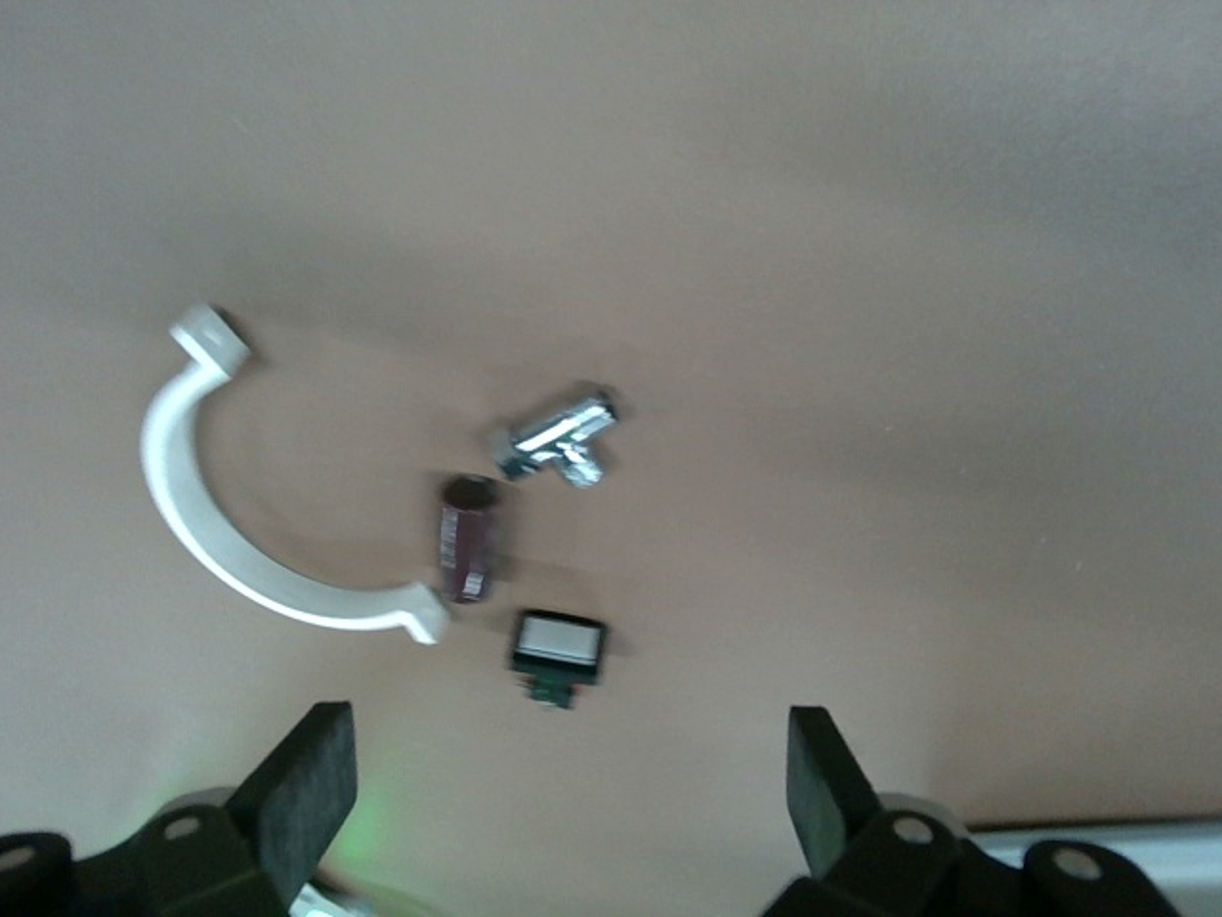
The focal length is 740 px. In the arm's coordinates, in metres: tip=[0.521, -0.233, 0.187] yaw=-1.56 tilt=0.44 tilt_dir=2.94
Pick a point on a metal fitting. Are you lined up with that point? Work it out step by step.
Metal fitting: at (554, 440)
Spot straight below the gripper: (635, 389)
Offset right in the picture ≈ -0.035 m
Offset up in the picture ≈ -0.017 m
Picture right, in the arm's axes = (cos(yaw), sin(yaw)) = (cos(-1.56), sin(-1.56)) = (0.011, -1.000)
Picture up, in the arm's axes = (-sin(yaw), cos(yaw)) = (1.000, 0.011)
Move = offset right * picture right + offset up * picture up = -0.035 * (0.011, -1.000) + (-0.017) * (1.000, 0.011) = (-0.017, 0.035) m
Goal = tip + move = (0.521, -0.233) + (-0.017, 0.035) = (0.504, -0.198) m
Distance to move = sqrt((-0.017)^2 + 0.035^2) = 0.039 m
Lined up (within 0.02 m)? 0.039 >= 0.02, so no
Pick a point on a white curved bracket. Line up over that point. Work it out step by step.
White curved bracket: at (184, 501)
Spot straight below the gripper: (635, 389)
Offset right in the picture ≈ -0.230 m
Offset up in the picture ≈ -0.061 m
Picture right, in the arm's axes = (cos(yaw), sin(yaw)) = (cos(-1.56), sin(-1.56)) = (0.011, -1.000)
Picture up, in the arm's axes = (-sin(yaw), cos(yaw)) = (1.000, 0.011)
Move = offset right * picture right + offset up * picture up = -0.230 * (0.011, -1.000) + (-0.061) * (1.000, 0.011) = (-0.064, 0.229) m
Goal = tip + move = (0.521, -0.233) + (-0.064, 0.229) = (0.457, -0.004) m
Distance to move = sqrt((-0.064)^2 + 0.229^2) = 0.238 m
Lined up before moving (within 0.02 m)? 0.238 >= 0.02, so no
